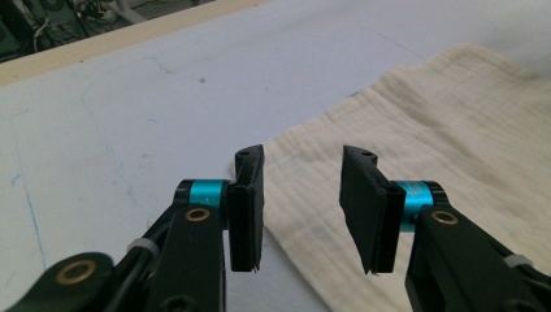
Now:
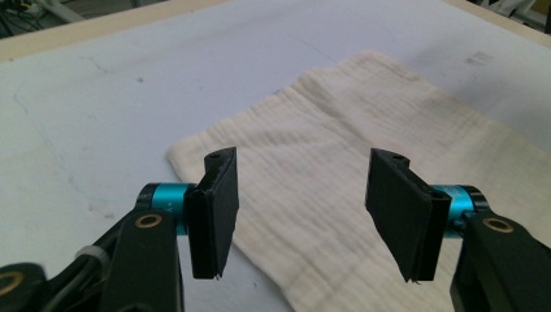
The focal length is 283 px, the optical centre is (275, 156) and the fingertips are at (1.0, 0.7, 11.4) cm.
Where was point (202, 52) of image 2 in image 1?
[267, 50]
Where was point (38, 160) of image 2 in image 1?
[99, 168]
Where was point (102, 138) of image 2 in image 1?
[161, 145]
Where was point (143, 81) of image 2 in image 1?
[205, 81]
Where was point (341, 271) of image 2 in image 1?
out of view
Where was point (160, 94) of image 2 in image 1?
[223, 96]
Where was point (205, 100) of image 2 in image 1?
[273, 104]
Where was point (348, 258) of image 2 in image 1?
out of view
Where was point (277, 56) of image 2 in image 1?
[353, 53]
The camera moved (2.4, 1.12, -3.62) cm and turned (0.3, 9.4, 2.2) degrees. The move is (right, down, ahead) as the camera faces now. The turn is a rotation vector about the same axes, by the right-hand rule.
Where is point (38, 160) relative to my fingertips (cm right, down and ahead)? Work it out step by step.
Same point in image 1: (99, 168)
Lens distortion: small
Corrected for the turn = (99, 168) rotated by (-0.3, -9.4, -2.2) degrees = (27, 180)
Shift in y = 180 - 160 = 20 px
Pixels from centre = 180 - 156 = 24 px
Depth = (focal length · move down - pixels from centre · move ahead) / shift = (283 · 1.12 - 24 · (-3.62)) / 20 = (316.96 - (-86.88)) / 20 = 403.84 / 20 = 20.2 cm
Right of the camera ≈ -17.2 cm
Down from the camera ≈ 0.3 cm
Offset = (right, down, depth) - fingertips = (-17.2, 0.3, 20.2) - (1.0, 0.7, 11.4) = (-18.2, -0.4, 8.8) cm
Is that point where the fingertips would close? no
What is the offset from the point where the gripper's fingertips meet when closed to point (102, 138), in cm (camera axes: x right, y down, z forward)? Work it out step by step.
Same point in image 1: (161, 145)
Lens distortion: small
Corrected for the turn = (161, 145) rotated by (-0.3, -9.4, -2.2) degrees = (102, 151)
Shift in y = 151 - 138 = 13 px
Pixels from centre = 151 - 156 = -5 px
Depth = (focal length · move down - pixels from centre · move ahead) / shift = (283 · 1.12 - (-5) · (-3.62)) / 13 = (316.96 - 18.1) / 13 = 298.86 / 13 = 23.0 cm
Right of the camera ≈ -14.3 cm
Down from the camera ≈ -1.4 cm
Offset = (right, down, depth) - fingertips = (-14.3, -1.4, 23.0) - (1.0, 0.7, 11.4) = (-15.3, -2.1, 11.6) cm
Is that point where the fingertips would close? no
